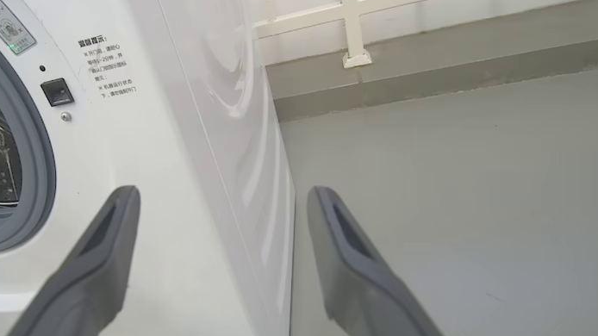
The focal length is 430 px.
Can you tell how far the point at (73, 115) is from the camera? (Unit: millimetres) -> Approximately 296 millimetres
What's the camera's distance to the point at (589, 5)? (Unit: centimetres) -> Approximately 104.8 centimetres
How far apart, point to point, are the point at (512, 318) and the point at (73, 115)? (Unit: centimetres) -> Approximately 53.9 centimetres
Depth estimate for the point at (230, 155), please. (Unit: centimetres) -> Approximately 40.9 centimetres
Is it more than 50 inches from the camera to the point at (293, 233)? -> No
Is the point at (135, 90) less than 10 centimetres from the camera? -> No
